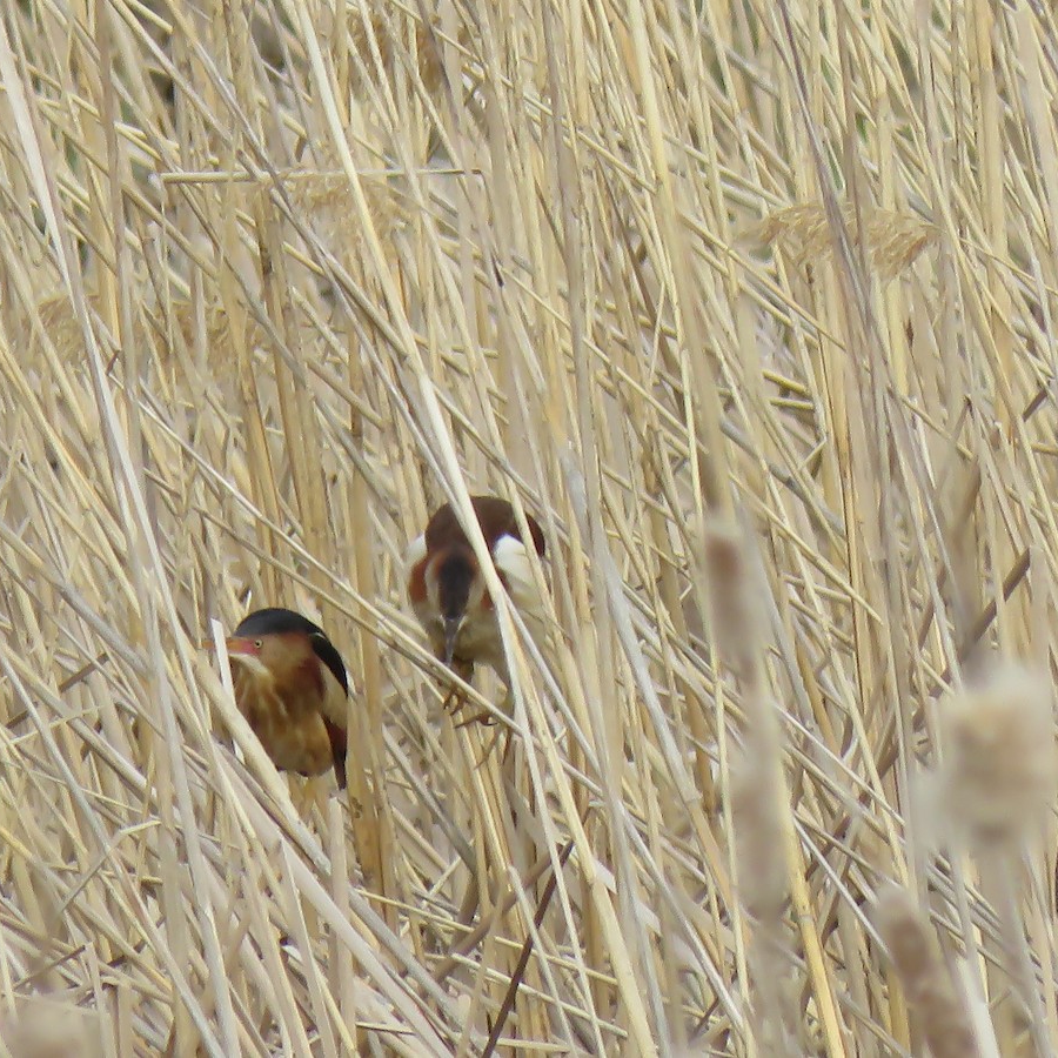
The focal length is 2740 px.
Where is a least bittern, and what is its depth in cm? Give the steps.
Location: (467, 587)
Opposite edges: (459, 676), (486, 496)
Apparent span = √((486 - 459)² + (676 - 496)²) = 182 px
True span ≈ 13.0 cm
Distance from the camera = focal length × true span / apparent span = 2740 × 13.0 / 182 = 195.7 cm
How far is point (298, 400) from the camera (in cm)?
186.4
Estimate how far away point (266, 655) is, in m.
1.966
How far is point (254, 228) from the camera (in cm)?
192.9
